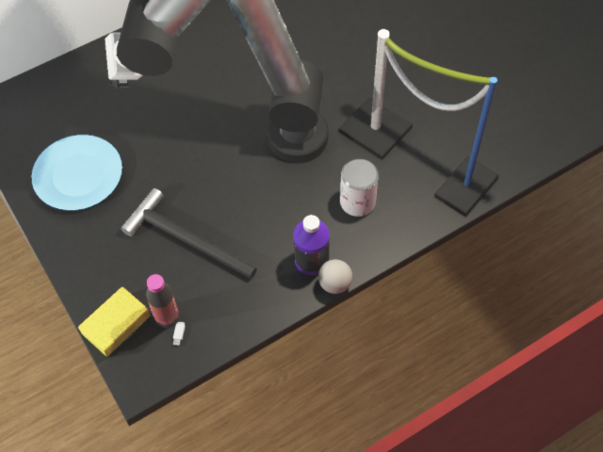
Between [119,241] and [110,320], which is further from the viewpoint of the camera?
[119,241]

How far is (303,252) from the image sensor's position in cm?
175.1

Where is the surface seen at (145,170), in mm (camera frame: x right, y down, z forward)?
(-334, -118, 1958)

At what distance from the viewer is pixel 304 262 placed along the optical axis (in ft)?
5.850

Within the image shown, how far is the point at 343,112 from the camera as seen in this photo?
202.7 centimetres

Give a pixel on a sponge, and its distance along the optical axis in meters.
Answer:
[115,322], 1.741 meters

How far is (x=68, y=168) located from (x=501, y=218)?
4.594ft

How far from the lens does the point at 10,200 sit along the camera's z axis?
1927 millimetres

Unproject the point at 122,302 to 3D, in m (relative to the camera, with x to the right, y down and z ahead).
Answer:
(-0.344, 0.148, 1.762)

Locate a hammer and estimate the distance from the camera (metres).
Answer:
[182,234], 1.849 metres

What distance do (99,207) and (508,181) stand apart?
2.822ft

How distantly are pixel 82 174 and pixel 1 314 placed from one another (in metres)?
0.908

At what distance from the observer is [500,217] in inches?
110.54

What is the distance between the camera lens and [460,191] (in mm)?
1900

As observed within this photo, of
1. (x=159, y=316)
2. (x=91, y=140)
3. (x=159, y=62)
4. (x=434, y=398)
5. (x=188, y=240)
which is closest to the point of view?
(x=159, y=62)

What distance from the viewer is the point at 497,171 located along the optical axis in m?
1.940

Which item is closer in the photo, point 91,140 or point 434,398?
point 91,140

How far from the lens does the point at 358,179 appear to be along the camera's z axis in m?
1.806

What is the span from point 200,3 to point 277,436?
132.1 cm
